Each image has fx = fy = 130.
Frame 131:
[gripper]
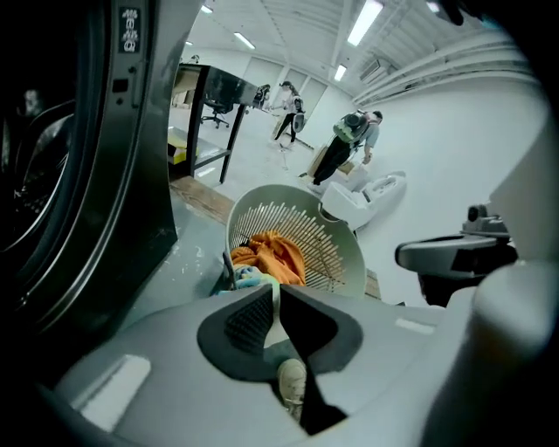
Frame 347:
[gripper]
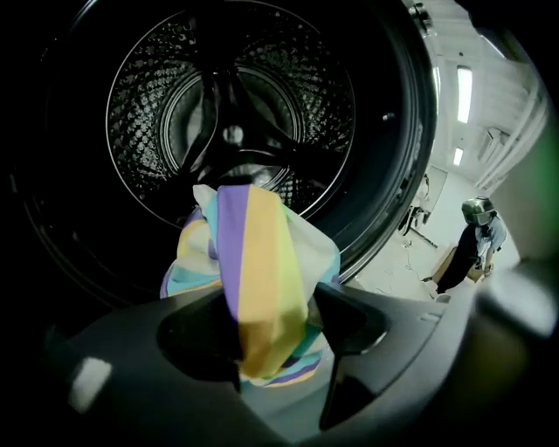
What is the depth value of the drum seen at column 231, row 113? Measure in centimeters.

The camera depth at the drum seen at column 231, row 113 is 36.8 cm.

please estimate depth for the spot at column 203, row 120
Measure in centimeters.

Looking through the camera, the spot at column 203, row 120 is about 34.1 cm away.

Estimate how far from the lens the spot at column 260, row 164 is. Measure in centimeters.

Looking through the camera, the spot at column 260, row 164 is about 49.9 cm away.

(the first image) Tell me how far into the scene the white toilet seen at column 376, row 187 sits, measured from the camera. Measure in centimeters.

The camera sees the white toilet seen at column 376, row 187 at a depth of 129.8 cm.

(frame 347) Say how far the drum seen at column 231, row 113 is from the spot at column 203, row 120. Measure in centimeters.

In the real scene, the drum seen at column 231, row 113 and the spot at column 203, row 120 are separated by 10.1 cm, point to point.

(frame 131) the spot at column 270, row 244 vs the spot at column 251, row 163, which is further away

Of the spot at column 270, row 244 and the spot at column 251, row 163, the more remote from the camera is the spot at column 251, row 163.

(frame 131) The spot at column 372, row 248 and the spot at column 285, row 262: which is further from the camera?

In terms of distance to the camera, between the spot at column 372, row 248 and the spot at column 285, row 262 the larger belongs to the spot at column 372, row 248.

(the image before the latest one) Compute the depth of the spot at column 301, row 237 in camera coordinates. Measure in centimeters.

The z-distance from the camera to the spot at column 301, row 237 is 47.5 cm.

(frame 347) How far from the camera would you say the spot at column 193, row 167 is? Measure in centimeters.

The camera sees the spot at column 193, row 167 at a depth of 42.0 cm.

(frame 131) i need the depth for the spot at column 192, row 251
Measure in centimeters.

Along the camera's viewing axis, the spot at column 192, row 251 is 42.5 cm out.

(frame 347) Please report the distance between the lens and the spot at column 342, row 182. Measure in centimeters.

The z-distance from the camera to the spot at column 342, row 182 is 19.0 cm.

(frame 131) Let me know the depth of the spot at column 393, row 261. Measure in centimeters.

Relative to the camera, the spot at column 393, row 261 sits at a depth of 90.3 cm.

